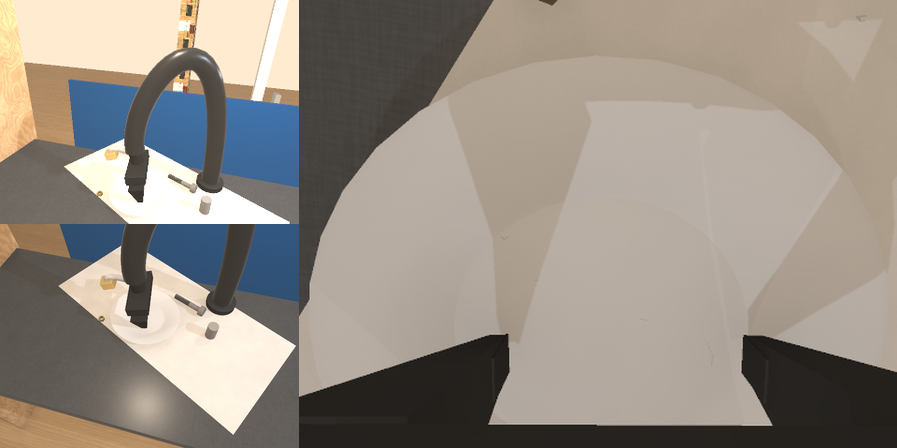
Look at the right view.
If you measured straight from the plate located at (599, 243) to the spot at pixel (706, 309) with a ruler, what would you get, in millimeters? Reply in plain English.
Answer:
Straight-line distance, the plate located at (599, 243) to the spot at pixel (706, 309): 50mm.
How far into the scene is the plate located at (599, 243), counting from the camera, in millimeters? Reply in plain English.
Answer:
The plate located at (599, 243) appears at a camera distance of 135mm.
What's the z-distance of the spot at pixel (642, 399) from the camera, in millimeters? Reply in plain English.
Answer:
The distance from the camera to the spot at pixel (642, 399) is 156mm.
